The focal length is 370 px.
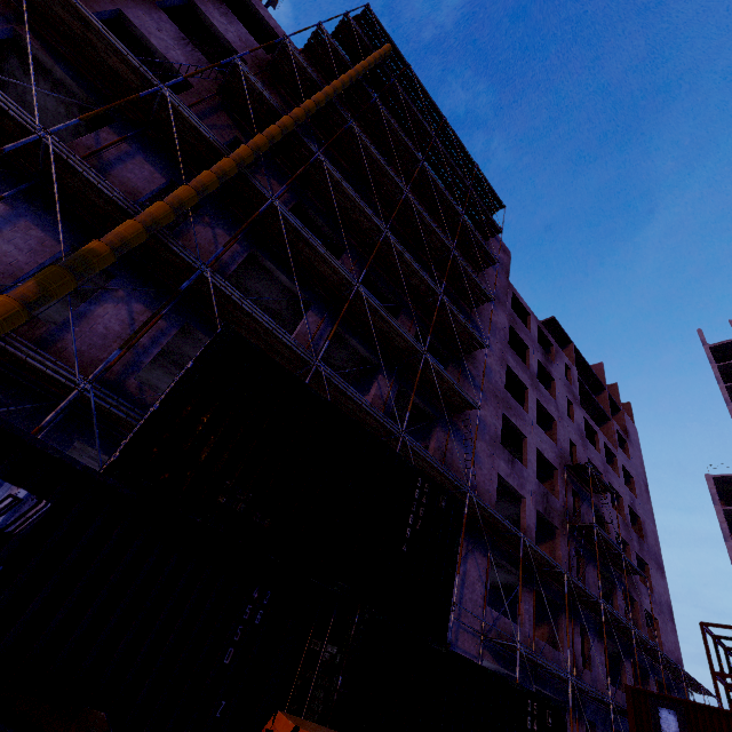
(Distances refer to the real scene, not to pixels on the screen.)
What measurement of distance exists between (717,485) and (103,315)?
2477 inches

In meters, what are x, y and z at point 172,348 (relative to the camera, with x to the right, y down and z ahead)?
(-6.79, -0.62, 12.83)

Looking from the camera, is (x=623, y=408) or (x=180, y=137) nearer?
(x=180, y=137)

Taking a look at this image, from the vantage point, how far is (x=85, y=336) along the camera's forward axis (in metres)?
8.73

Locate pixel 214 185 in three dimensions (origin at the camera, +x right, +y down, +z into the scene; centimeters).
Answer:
(-400, -475, 966)

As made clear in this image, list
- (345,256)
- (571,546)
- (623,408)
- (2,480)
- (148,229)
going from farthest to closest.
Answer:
(623,408), (571,546), (345,256), (148,229), (2,480)

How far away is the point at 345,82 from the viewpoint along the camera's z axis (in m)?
16.3

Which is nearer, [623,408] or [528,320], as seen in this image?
[528,320]

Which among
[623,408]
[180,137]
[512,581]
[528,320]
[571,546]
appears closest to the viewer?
[180,137]

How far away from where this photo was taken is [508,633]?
15.8 m

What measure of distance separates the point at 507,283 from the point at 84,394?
2843 centimetres

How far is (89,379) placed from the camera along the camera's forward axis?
23.2 ft

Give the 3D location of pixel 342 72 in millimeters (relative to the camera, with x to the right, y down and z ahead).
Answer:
(-1219, -15255, 19031)

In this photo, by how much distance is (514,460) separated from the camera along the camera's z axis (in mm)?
20891

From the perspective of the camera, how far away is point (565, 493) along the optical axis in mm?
23719

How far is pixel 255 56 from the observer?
53.8 feet

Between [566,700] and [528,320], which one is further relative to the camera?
[528,320]

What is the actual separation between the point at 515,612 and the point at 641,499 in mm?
22659

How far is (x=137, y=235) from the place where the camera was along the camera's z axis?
754 cm

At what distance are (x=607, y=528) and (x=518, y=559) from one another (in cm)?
1440

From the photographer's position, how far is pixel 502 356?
2417cm

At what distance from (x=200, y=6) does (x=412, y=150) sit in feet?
37.1

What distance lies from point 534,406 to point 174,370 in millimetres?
22112
